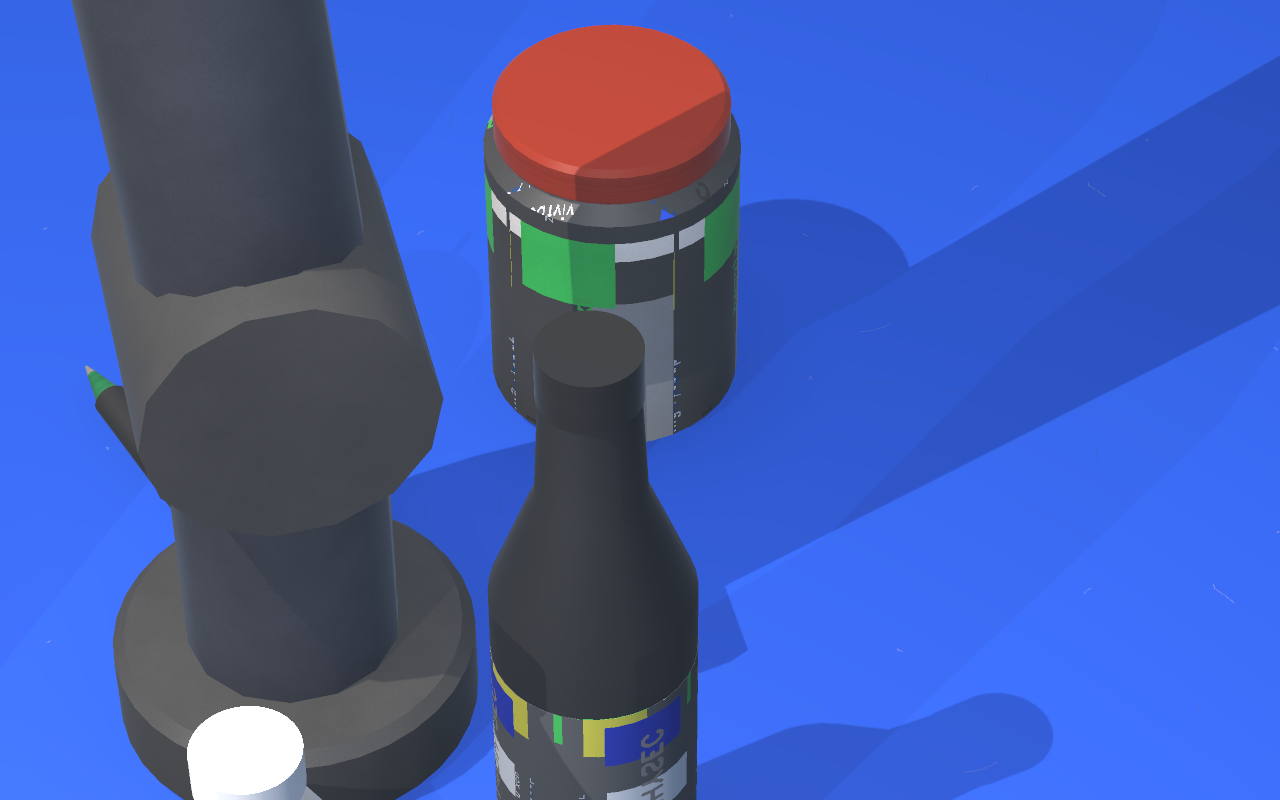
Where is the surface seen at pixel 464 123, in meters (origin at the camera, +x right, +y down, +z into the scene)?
(-0.067, -0.105, 1.431)

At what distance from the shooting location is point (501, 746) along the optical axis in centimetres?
109.8

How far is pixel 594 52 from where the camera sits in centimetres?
126.1

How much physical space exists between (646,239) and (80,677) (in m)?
0.234

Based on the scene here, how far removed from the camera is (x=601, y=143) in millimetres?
1228

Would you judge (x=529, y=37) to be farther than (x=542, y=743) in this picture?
Yes

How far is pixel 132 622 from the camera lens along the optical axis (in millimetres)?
1200

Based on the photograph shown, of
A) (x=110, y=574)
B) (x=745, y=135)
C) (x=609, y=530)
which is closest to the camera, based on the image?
(x=609, y=530)

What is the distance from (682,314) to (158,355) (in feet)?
0.843

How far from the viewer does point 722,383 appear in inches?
51.51

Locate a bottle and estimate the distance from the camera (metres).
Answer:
(593, 591), 1.038 metres

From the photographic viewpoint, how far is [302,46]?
3.315 feet

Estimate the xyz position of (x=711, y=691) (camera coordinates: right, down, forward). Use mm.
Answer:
(23, 95, 1224)

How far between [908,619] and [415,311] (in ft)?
0.776

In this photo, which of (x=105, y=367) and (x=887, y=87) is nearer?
(x=105, y=367)

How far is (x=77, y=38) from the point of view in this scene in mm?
1469

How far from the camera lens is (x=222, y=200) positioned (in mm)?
1029

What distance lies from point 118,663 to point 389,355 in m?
0.185
